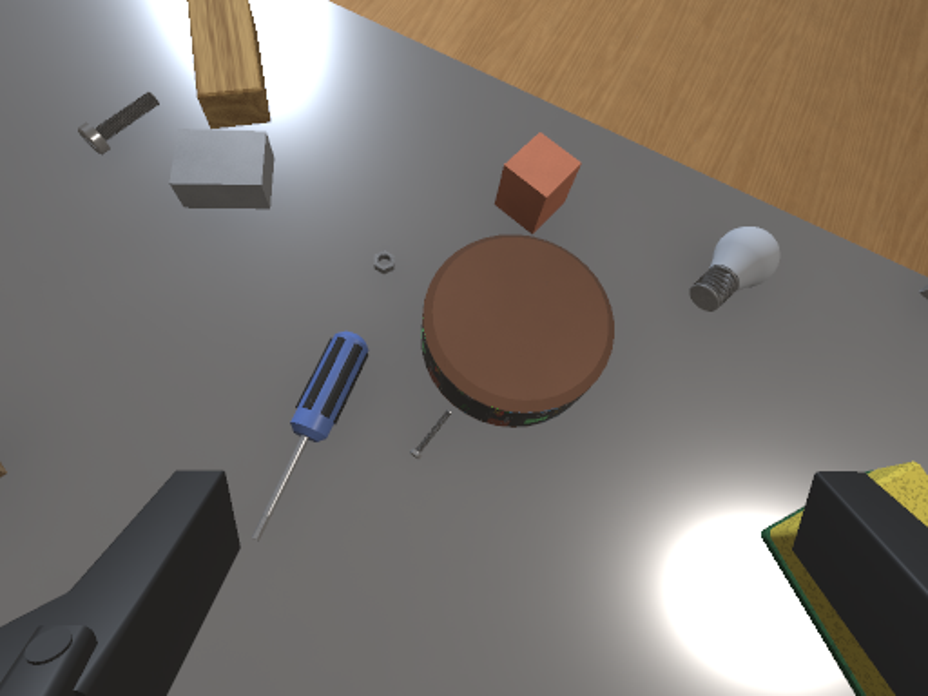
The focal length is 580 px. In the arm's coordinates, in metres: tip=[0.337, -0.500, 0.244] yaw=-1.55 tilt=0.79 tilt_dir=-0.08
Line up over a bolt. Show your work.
Bolt: pixel (430, 435)
Going straight down, the gripper lands at: (452, 545)
Offset right in the image: about -0.011 m
Offset up in the image: about 0.046 m
Image right, in the arm's axes = (cos(yaw), sin(yaw)) = (cos(-1.55), sin(-1.55)) = (0.021, -1.000)
Image up, in the arm's axes = (-sin(yaw), cos(yaw)) = (1.000, 0.021)
Move = offset right * image right + offset up * image up = -0.011 * (0.021, -1.000) + 0.046 * (1.000, 0.021) = (0.046, 0.012) m
Target = tip + move = (0.337, -0.500) + (0.046, 0.012) = (0.383, -0.488) m
Length of the move = sqrt(0.046^2 + 0.012^2) = 0.048 m
Already lined up (within 0.02 m)? 0.048 >= 0.02, so no
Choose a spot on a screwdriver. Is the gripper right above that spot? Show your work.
Screwdriver: pixel (321, 403)
Going straight down, the gripper lands at: (452, 545)
Offset right in the image: about -0.058 m
Offset up in the image: about 0.056 m
Image right, in the arm's axes = (cos(yaw), sin(yaw)) = (cos(-1.55), sin(-1.55)) = (0.021, -1.000)
Image up, in the arm's axes = (-sin(yaw), cos(yaw)) = (1.000, 0.021)
Move = offset right * image right + offset up * image up = -0.058 * (0.021, -1.000) + 0.056 * (1.000, 0.021) = (0.055, 0.059) m
Target = tip + move = (0.337, -0.500) + (0.055, 0.059) = (0.392, -0.441) m
Length of the move = sqrt(0.055^2 + 0.059^2) = 0.081 m
Lined up (within 0.02 m)? 0.081 >= 0.02, so no
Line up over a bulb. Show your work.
Bulb: pixel (736, 267)
Going straight down, the gripper lands at: (452, 545)
Offset right in the image: about 0.136 m
Offset up in the image: about 0.128 m
Image right, in the arm's axes = (cos(yaw), sin(yaw)) = (cos(-1.55), sin(-1.55)) = (0.021, -1.000)
Image up, in the arm's axes = (-sin(yaw), cos(yaw)) = (1.000, 0.021)
Move = offset right * image right + offset up * image up = 0.136 * (0.021, -1.000) + 0.128 * (1.000, 0.021) = (0.131, -0.133) m
Target = tip + move = (0.337, -0.500) + (0.131, -0.133) = (0.468, -0.633) m
Length of the move = sqrt(0.131^2 + (-0.133)^2) = 0.187 m
Already lined up (within 0.02 m)? 0.187 >= 0.02, so no
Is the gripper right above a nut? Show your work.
Nut: pixel (385, 256)
Going straight down, the gripper lands at: (452, 545)
Offset right in the image: about -0.035 m
Offset up in the image: about 0.137 m
Image right, in the arm's axes = (cos(yaw), sin(yaw)) = (cos(-1.55), sin(-1.55)) = (0.021, -1.000)
Image up, in the arm's axes = (-sin(yaw), cos(yaw)) = (1.000, 0.021)
Move = offset right * image right + offset up * image up = -0.035 * (0.021, -1.000) + 0.137 * (1.000, 0.021) = (0.136, 0.038) m
Target = tip + move = (0.337, -0.500) + (0.136, 0.038) = (0.473, -0.462) m
Length of the move = sqrt(0.136^2 + 0.038^2) = 0.141 m
Lined up (within 0.02 m)? 0.141 >= 0.02, so no
